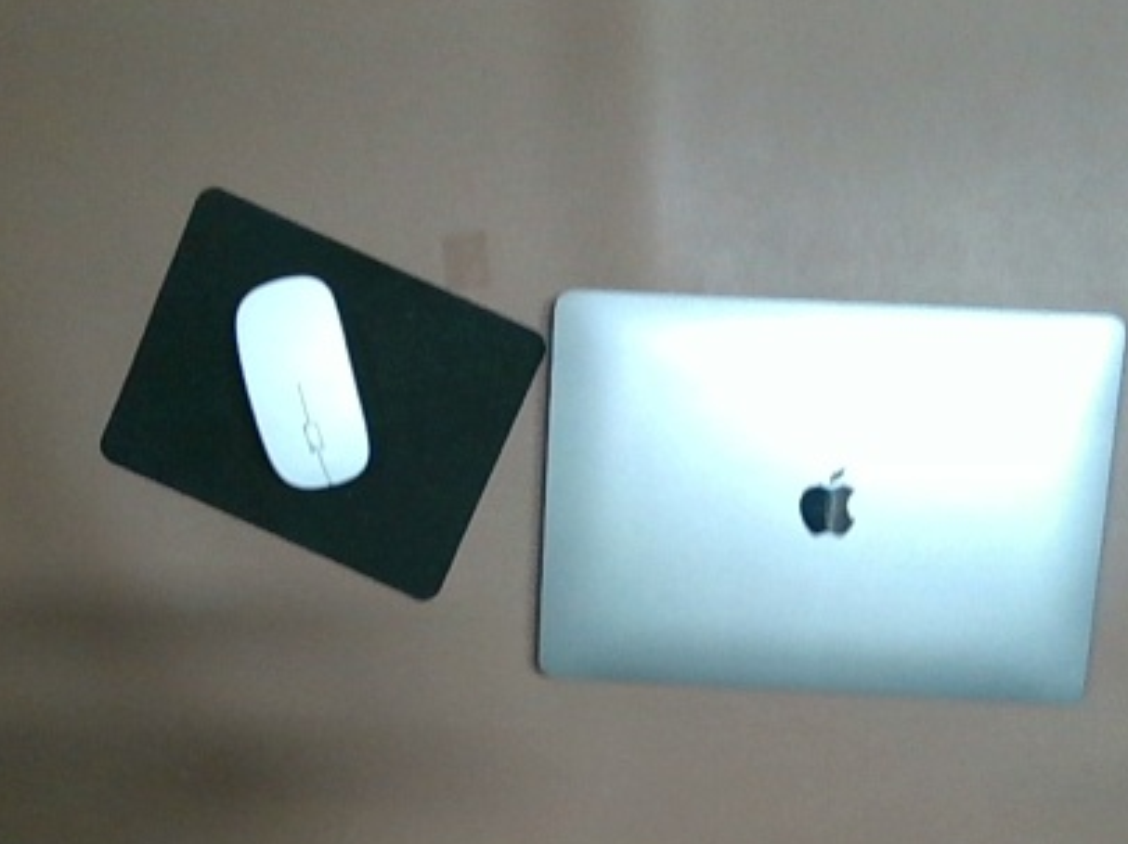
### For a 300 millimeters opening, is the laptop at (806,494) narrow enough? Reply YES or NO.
YES

